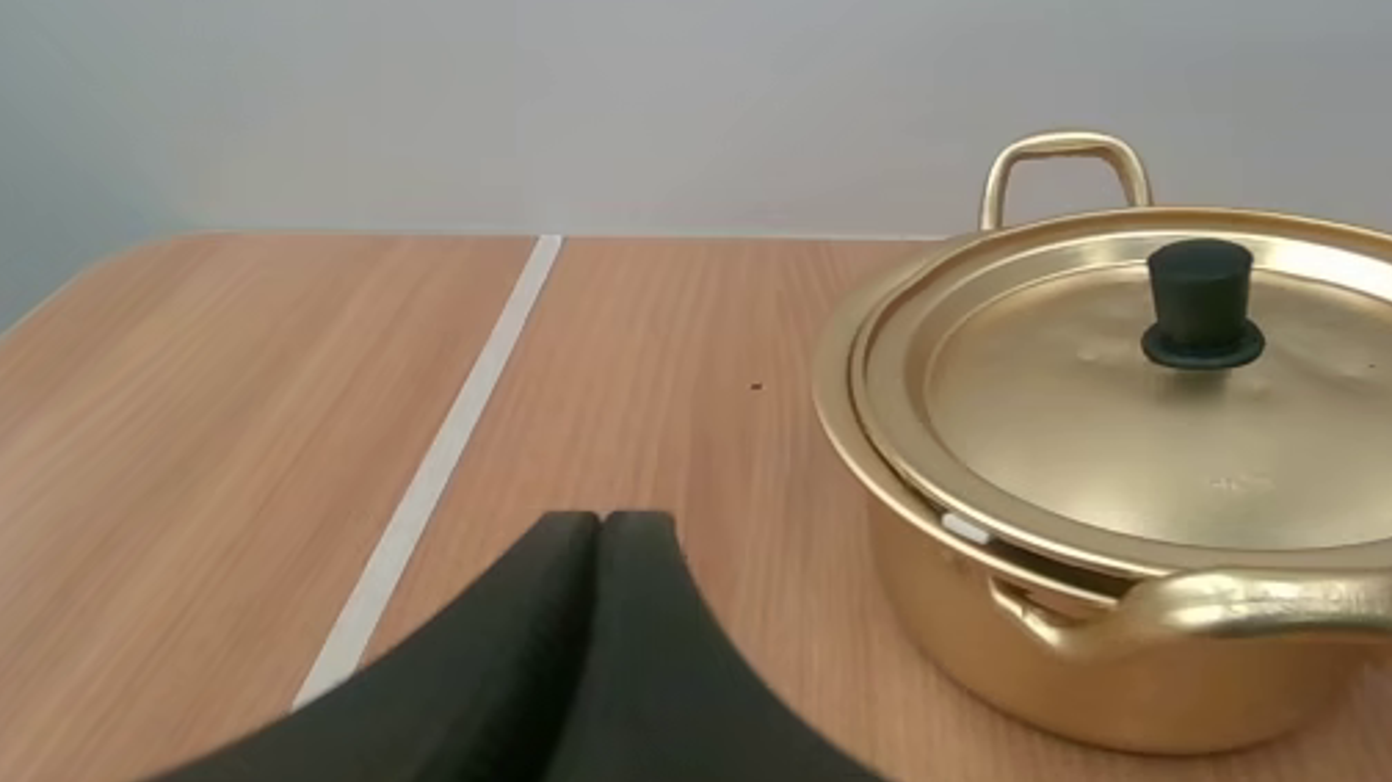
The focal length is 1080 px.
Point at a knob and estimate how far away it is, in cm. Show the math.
Position in the image: (1197, 302)
Opposite edges: (1202, 239), (1202, 368)
Span in pixels = 368 − 239 = 129 px
Actual span ≈ 3.2 cm
Depth = focal length × actual span / span in pixels = 1080 × 3.2 / 129 = 26.8 cm
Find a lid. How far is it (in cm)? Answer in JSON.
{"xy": [1255, 415], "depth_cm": 23.8}
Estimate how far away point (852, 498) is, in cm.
33.8
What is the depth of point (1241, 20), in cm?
41.7
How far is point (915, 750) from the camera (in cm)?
25.8
